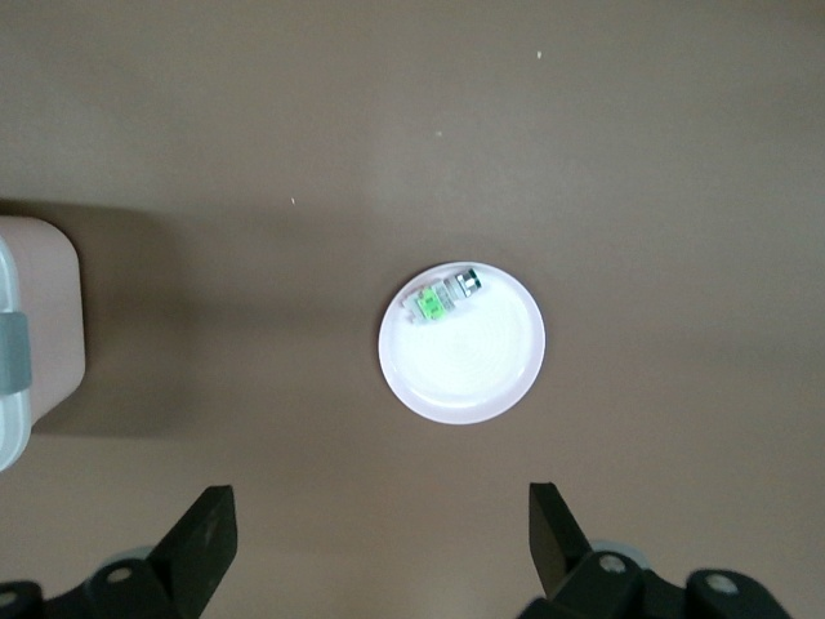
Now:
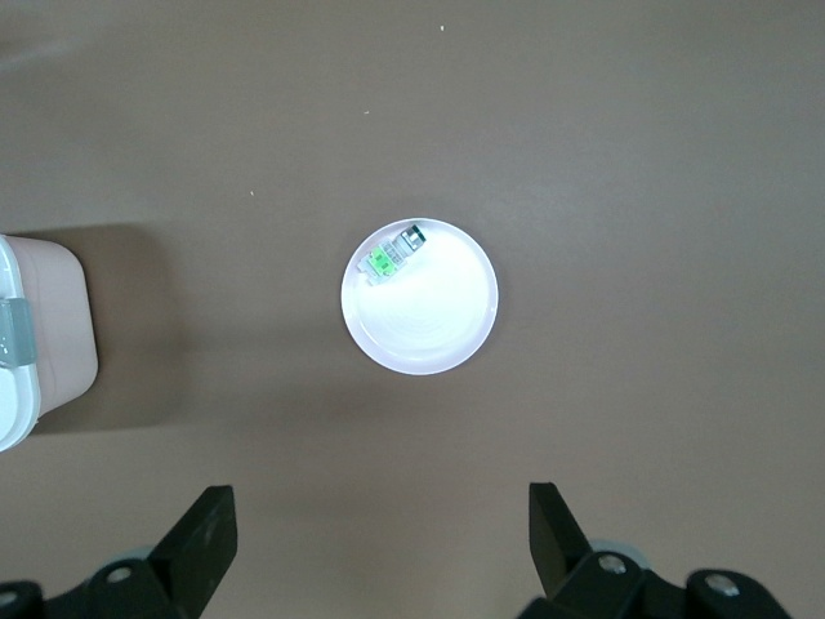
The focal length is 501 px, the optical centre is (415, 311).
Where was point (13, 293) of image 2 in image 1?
[9, 305]
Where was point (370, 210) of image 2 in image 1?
[424, 243]
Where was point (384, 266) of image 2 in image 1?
[433, 310]
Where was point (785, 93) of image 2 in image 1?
out of view
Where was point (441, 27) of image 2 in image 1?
[538, 54]
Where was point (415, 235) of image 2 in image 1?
[472, 281]
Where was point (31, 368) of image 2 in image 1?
[24, 393]
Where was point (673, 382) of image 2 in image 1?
[689, 457]
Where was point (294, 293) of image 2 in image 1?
[325, 318]
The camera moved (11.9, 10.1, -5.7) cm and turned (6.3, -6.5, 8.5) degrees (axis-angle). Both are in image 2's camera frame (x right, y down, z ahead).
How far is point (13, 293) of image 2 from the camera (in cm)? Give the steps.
In image 1: (9, 305)
Lens distortion: small
Without the rotation = (9, 305) rotated by (-6.3, 6.5, -8.5) degrees = (99, 411)
Disparity in y = 411 - 293 = 118 px
Pixels from centre = 411 - 311 = 100 px
Depth = (focal length * move down - pixels from centre * move ahead) / disparity = (501 * 10.1 - 100 * (-5.7)) / 118 = (5060.1 - (-570)) / 118 = 5630.1 / 118 = 47.7 cm
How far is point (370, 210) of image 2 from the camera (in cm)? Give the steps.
In image 1: (424, 243)
Lens distortion: small
Without the rotation = (424, 243) rotated by (-6.3, 6.5, -8.5) degrees = (475, 293)
Disparity in x = 475 - 370 = 105 px
Pixels from centre = 475 - 415 = 60 px
Depth = (focal length * move right - pixels from centre * move ahead) / disparity = (501 * 11.9 - 60 * (-5.7)) / 105 = (5961.9 - (-342)) / 105 = 6303.9 / 105 = 60.0 cm
